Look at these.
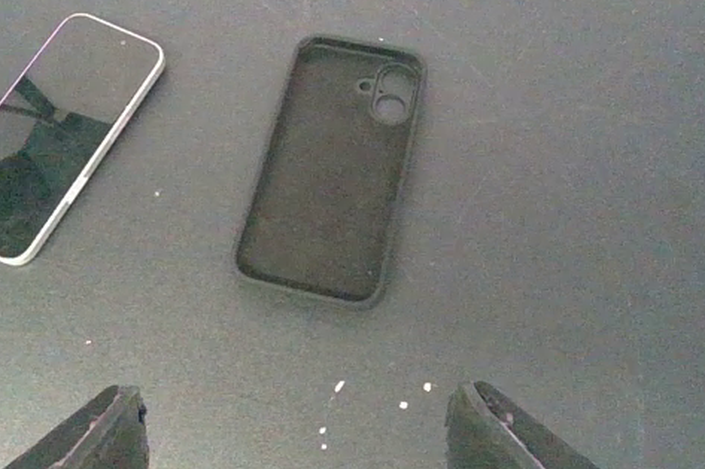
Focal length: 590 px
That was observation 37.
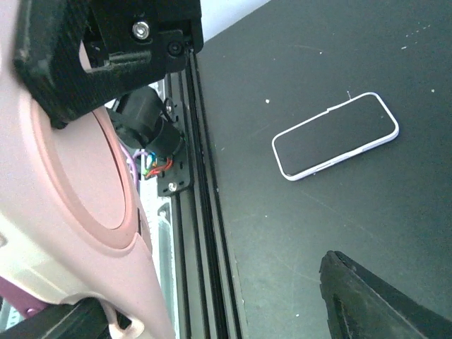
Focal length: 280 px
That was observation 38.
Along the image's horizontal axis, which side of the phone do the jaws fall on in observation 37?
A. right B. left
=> A
